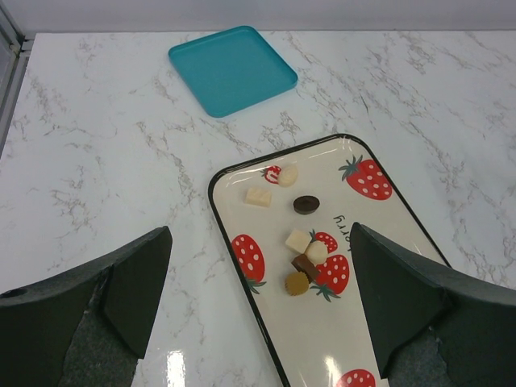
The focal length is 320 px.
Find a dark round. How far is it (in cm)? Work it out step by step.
Location: (305, 205)
Edges: (293, 205), (318, 205)
Span in the image = 318 - 293 = 25 px
True span ≈ 3.5 cm
Distance from the camera = focal length × true span / span in the image = 320 × 3.5 / 25 = 44.8 cm
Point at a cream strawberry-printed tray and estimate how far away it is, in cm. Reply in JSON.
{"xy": [316, 334], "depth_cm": 37.7}
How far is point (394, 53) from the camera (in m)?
0.651
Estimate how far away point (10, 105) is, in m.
0.510
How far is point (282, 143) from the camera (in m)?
0.512
